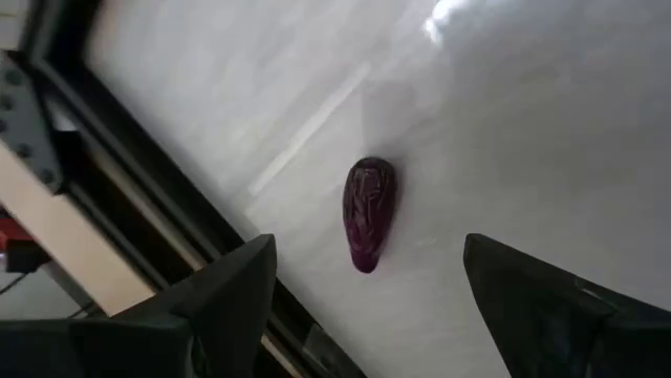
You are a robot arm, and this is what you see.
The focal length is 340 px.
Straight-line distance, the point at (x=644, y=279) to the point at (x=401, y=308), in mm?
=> ~107 millimetres
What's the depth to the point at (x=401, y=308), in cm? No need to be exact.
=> 19 centimetres, roughly.
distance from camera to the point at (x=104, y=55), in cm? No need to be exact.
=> Roughly 19 centimetres.
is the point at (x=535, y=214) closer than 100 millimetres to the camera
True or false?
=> False.
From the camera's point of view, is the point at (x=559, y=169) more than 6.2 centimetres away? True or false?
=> True.
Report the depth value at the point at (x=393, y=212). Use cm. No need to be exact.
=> Roughly 17 centimetres.
